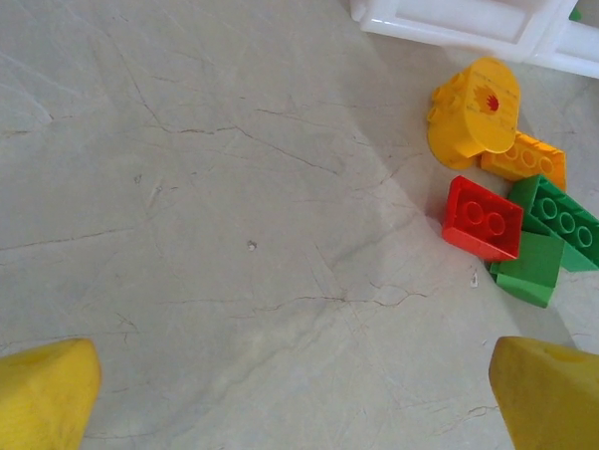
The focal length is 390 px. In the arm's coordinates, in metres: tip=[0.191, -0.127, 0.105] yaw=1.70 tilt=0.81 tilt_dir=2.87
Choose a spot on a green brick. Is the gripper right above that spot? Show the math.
Green brick: pixel (551, 215)
Going straight down, the gripper lands at: (215, 343)
Gap right in the picture: about 0.196 m
Gap up in the picture: about 0.071 m
Picture right, in the arm's axes = (cos(yaw), sin(yaw)) = (cos(1.70), sin(1.70)) = (-0.129, 0.992)
Picture up, in the arm's axes = (-sin(yaw), cos(yaw)) = (-0.992, -0.129)
Move = gap right * picture right + gap up * picture up = 0.196 * (-0.129, 0.992) + 0.071 * (-0.992, -0.129) = (-0.096, 0.185) m
Goal = tip + move = (0.191, -0.127) + (-0.096, 0.185) = (0.095, 0.058) m
Distance to move = sqrt((-0.096)^2 + 0.185^2) = 0.208 m
Lined up (within 0.02 m)? 0.208 >= 0.02, so no
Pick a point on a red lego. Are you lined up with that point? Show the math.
Red lego: pixel (483, 221)
Going straight down, the gripper lands at: (215, 343)
Gap right in the picture: about 0.140 m
Gap up in the picture: about 0.062 m
Picture right, in the arm's axes = (cos(yaw), sin(yaw)) = (cos(1.70), sin(1.70)) = (-0.129, 0.992)
Picture up, in the arm's axes = (-sin(yaw), cos(yaw)) = (-0.992, -0.129)
Move = gap right * picture right + gap up * picture up = 0.140 * (-0.129, 0.992) + 0.062 * (-0.992, -0.129) = (-0.080, 0.131) m
Goal = tip + move = (0.191, -0.127) + (-0.080, 0.131) = (0.111, 0.004) m
Distance to move = sqrt((-0.080)^2 + 0.131^2) = 0.153 m
Lined up (within 0.02 m)? 0.153 >= 0.02, so no
